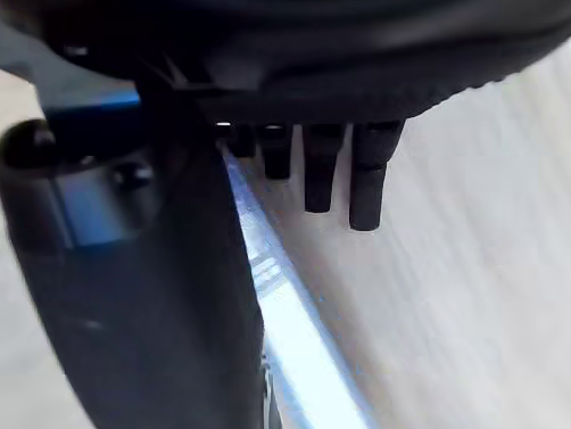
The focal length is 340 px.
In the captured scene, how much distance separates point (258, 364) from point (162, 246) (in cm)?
4.4

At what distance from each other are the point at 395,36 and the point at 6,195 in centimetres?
5.5

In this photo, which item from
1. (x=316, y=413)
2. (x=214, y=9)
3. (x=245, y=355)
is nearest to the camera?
(x=214, y=9)

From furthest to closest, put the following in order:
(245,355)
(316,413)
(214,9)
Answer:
(316,413) > (245,355) > (214,9)

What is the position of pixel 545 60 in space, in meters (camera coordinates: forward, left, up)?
(0.111, -0.085, 0.050)

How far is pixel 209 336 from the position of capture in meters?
0.061

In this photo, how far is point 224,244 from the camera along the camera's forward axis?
6.5cm

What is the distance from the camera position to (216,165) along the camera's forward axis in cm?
6.3

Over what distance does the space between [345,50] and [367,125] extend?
5.2cm

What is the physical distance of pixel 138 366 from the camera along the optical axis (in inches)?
2.18

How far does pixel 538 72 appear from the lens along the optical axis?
0.111m

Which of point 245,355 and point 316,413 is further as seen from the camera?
point 316,413

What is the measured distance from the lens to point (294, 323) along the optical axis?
4.62 inches

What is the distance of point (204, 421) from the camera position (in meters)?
0.065

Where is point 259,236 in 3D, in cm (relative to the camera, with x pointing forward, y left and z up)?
(12.1, 0.9, -0.8)

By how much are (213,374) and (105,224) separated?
0.035 meters

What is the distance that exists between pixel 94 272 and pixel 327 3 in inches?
1.90

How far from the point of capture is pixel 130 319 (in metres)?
0.052

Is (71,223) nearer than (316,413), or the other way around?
(71,223)

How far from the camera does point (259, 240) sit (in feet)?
0.392

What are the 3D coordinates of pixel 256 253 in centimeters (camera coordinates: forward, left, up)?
(11.3, 1.0, -1.3)

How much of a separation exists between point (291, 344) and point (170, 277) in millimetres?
76
